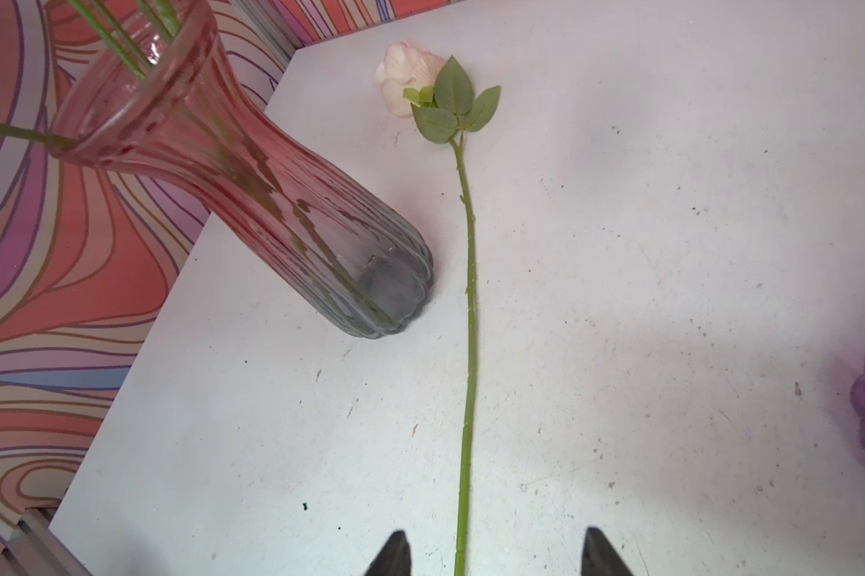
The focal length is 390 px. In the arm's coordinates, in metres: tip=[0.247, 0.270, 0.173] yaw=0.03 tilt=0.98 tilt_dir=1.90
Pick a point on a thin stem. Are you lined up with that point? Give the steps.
Thin stem: pixel (110, 44)
Spot straight below the gripper: (595, 537)
Offset right in the picture: about -0.182 m
Offset up in the picture: about 0.219 m
Picture right, in the arm's axes = (cos(yaw), sin(yaw)) = (cos(0.03), sin(0.03)) = (1.000, 0.030)
Picture up, in the arm's axes = (-sin(yaw), cos(yaw)) = (-0.030, 1.000)
Move = offset right * picture right + offset up * picture up = -0.182 * (1.000, 0.030) + 0.219 * (-0.030, 1.000) = (-0.189, 0.214) m
New position = tip + move = (0.247, 0.270) + (-0.189, 0.214) = (0.058, 0.484) m
Distance to move = sqrt((-0.189)^2 + 0.214^2) = 0.286 m
Lined up (within 0.02 m)? 0.286 >= 0.02, so no
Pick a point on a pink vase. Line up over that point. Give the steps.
Pink vase: pixel (176, 125)
Spot straight below the gripper: (595, 537)
Offset right in the picture: about -0.128 m
Offset up in the picture: about 0.157 m
Picture right, in the arm's axes = (cos(yaw), sin(yaw)) = (cos(0.03), sin(0.03)) = (1.000, 0.030)
Picture up, in the arm's axes = (-sin(yaw), cos(yaw)) = (-0.030, 1.000)
Move = offset right * picture right + offset up * picture up = -0.128 * (1.000, 0.030) + 0.157 * (-0.030, 1.000) = (-0.133, 0.153) m
New position = tip + move = (0.247, 0.270) + (-0.133, 0.153) = (0.114, 0.423) m
Distance to move = sqrt((-0.133)^2 + 0.153^2) = 0.203 m
Lined up before the move (within 0.02 m)? 0.203 >= 0.02, so no
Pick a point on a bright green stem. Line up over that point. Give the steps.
Bright green stem: pixel (458, 145)
Spot straight below the gripper: (595, 537)
Offset right in the picture: about -0.092 m
Offset up in the picture: about 0.334 m
Picture right, in the arm's axes = (cos(yaw), sin(yaw)) = (cos(0.03), sin(0.03)) = (1.000, 0.030)
Picture up, in the arm's axes = (-sin(yaw), cos(yaw)) = (-0.030, 1.000)
Move = offset right * picture right + offset up * picture up = -0.092 * (1.000, 0.030) + 0.334 * (-0.030, 1.000) = (-0.102, 0.331) m
New position = tip + move = (0.247, 0.270) + (-0.102, 0.331) = (0.145, 0.601) m
Distance to move = sqrt((-0.102)^2 + 0.331^2) = 0.346 m
Lined up before the move (within 0.02 m)? 0.346 >= 0.02, so no
